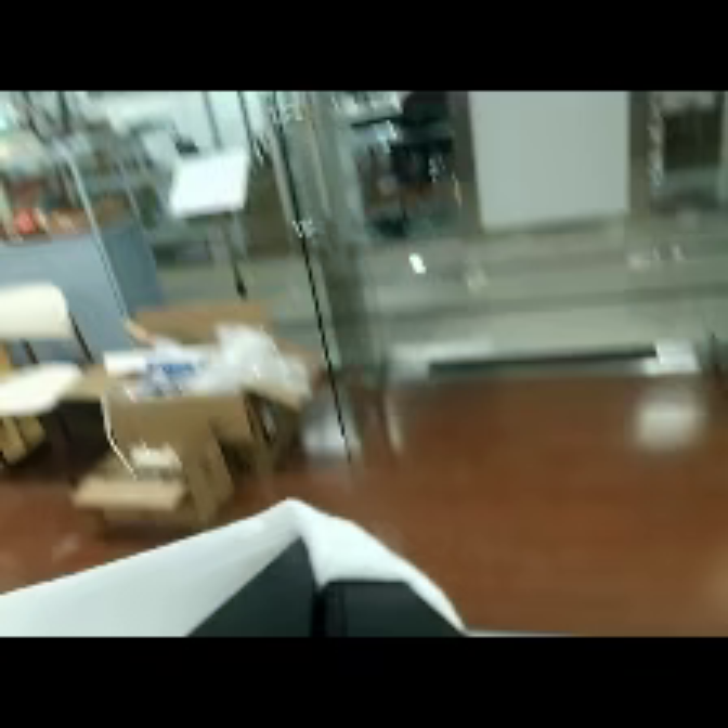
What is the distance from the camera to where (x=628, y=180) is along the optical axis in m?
2.657

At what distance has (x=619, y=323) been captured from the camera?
9.500ft

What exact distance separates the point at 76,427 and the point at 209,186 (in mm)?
1094

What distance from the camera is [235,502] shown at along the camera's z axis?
236.9cm

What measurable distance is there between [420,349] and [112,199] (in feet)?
4.713

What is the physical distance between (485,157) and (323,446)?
1.221 meters

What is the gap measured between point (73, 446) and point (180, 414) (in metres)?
0.787

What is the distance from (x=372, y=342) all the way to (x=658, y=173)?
4.018 ft

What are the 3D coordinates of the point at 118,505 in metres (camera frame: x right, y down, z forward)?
(-0.600, 0.305, 2.266)

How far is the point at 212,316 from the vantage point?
2710 millimetres

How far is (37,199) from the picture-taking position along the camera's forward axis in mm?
3126

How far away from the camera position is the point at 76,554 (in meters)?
2.301

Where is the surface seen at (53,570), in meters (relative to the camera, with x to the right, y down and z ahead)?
(-0.791, 0.499, 2.251)

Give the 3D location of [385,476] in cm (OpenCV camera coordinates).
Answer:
(21.7, 22.3, 234.1)

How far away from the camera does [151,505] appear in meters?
2.218

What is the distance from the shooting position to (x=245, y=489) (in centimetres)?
242.5

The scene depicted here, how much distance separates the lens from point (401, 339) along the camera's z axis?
313.7 centimetres

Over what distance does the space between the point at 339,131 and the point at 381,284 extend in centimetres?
61.6
